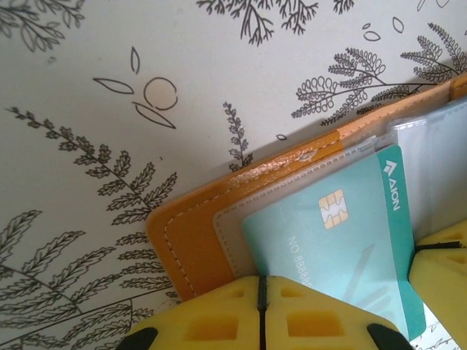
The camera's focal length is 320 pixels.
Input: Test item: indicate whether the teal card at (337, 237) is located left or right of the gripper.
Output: Right.
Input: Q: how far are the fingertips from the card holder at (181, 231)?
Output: 32 mm.
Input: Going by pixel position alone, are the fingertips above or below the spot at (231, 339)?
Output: Above.
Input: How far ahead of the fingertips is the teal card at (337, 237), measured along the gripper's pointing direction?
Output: 10 mm.
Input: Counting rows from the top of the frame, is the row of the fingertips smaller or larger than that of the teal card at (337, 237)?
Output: Larger.
